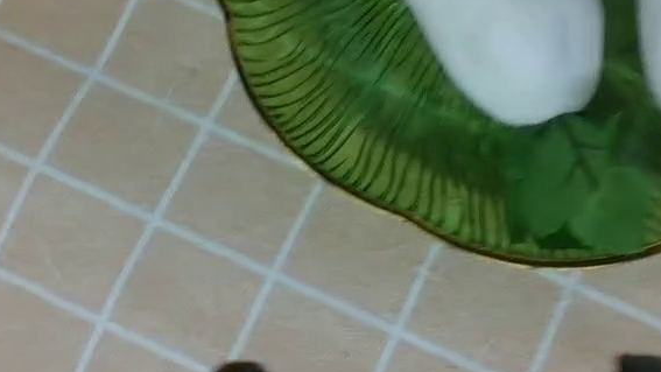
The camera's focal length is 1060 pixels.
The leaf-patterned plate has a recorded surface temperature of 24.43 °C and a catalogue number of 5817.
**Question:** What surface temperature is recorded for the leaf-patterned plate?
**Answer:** The recorded surface temperature of the plate is 24.43 °C.

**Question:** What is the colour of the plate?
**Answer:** The plate is predominantly green.

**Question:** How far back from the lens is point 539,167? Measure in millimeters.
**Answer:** 342

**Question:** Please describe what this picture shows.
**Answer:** The picture shows part of a glossy green plate with a wavy gold-brown rim and a leaf pattern, holding smooth white objects and resting on a beige surface with a pale grid, with two dark tips at the lower edge.

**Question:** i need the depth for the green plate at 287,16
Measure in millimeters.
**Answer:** 373

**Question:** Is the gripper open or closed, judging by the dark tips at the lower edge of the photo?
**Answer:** The gripper appears to be open, as its dark tips are widely separated.

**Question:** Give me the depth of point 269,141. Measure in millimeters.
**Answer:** 381

